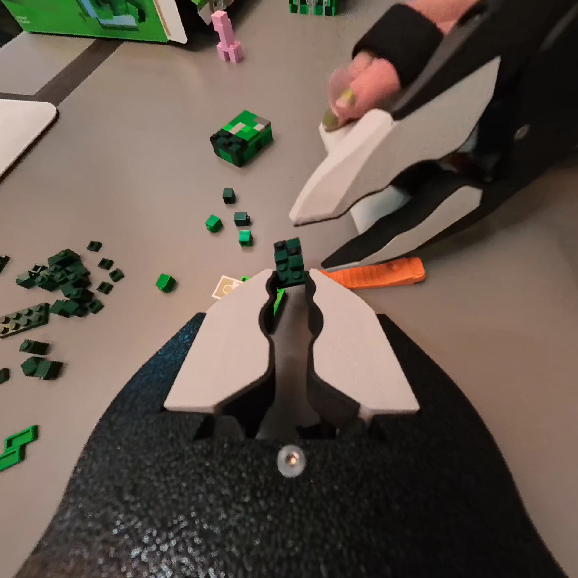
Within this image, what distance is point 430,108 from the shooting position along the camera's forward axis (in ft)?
0.30

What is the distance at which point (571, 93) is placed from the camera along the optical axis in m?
0.10

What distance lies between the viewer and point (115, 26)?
330 millimetres

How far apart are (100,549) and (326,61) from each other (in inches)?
15.85

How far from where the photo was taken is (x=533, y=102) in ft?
0.33

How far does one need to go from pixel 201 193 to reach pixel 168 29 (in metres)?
0.27

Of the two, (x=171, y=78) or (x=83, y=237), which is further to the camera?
(x=171, y=78)

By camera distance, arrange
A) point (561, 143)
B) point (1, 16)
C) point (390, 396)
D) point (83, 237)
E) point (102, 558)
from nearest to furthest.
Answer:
point (102, 558)
point (390, 396)
point (561, 143)
point (83, 237)
point (1, 16)

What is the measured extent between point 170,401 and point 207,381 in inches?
0.40

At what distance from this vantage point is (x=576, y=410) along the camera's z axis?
0.428 ft

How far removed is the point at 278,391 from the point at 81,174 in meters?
0.28

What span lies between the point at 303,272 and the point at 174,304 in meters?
0.10

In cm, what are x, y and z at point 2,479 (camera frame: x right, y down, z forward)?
(-15.9, 10.6, 13.6)

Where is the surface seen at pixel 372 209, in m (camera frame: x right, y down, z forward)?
(0.055, -0.052, 0.161)

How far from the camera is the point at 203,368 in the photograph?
0.238 ft

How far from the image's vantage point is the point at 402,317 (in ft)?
0.52

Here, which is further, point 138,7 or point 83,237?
point 138,7

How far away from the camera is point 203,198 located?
0.21m

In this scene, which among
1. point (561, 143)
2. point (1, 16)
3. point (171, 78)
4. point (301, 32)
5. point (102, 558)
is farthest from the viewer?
point (1, 16)

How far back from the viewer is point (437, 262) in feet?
0.56

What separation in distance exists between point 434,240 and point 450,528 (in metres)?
0.14

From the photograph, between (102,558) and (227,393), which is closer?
(102,558)

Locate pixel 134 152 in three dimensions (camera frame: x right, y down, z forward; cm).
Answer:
(-15.5, -13.6, 24.6)
